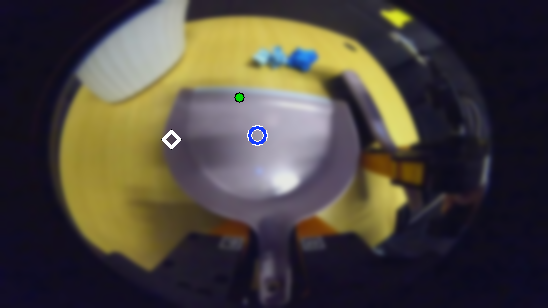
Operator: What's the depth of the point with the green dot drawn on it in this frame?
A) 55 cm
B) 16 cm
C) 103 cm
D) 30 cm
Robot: B
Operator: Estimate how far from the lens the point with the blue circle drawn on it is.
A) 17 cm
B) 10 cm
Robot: A
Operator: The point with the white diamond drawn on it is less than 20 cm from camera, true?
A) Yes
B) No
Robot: A
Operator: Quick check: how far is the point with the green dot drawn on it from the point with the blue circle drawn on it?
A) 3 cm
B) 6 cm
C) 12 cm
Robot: B
